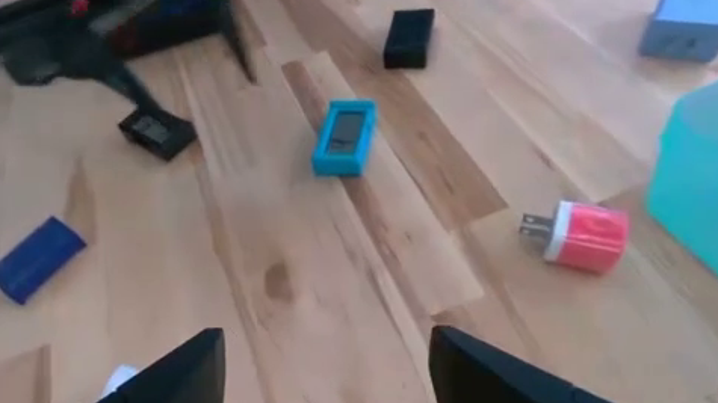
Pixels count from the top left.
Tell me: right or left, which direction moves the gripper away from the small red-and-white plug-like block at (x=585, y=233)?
left
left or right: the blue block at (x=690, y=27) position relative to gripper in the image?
right
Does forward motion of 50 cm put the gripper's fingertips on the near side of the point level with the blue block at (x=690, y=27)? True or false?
false
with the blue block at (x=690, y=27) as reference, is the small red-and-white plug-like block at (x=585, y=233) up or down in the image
down
